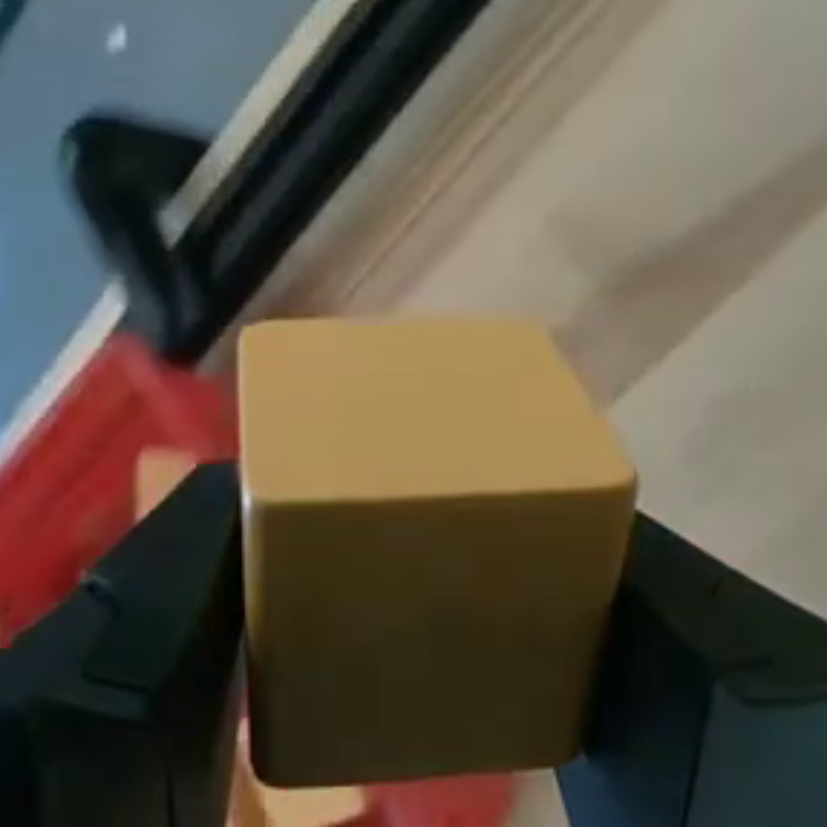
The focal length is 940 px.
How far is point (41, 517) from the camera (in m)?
0.27
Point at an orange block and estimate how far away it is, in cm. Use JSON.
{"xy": [430, 534], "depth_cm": 7.2}
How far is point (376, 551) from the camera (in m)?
0.07
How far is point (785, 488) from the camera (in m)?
0.19
